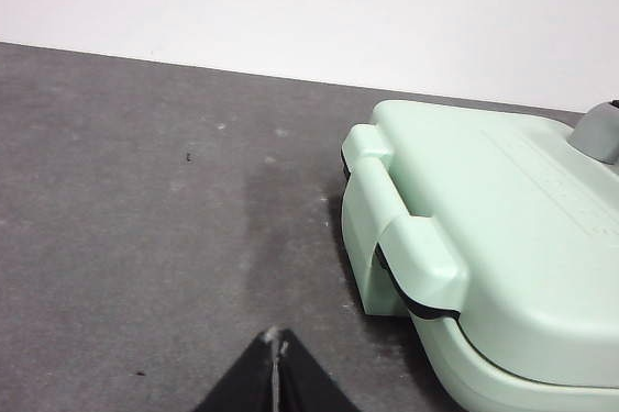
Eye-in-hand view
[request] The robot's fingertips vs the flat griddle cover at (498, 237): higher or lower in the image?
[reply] lower
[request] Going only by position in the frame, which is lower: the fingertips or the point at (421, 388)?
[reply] the point at (421, 388)
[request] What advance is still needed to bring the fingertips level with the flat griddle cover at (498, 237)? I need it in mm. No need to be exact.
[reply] 113
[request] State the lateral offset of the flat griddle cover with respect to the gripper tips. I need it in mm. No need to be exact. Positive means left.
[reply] -104
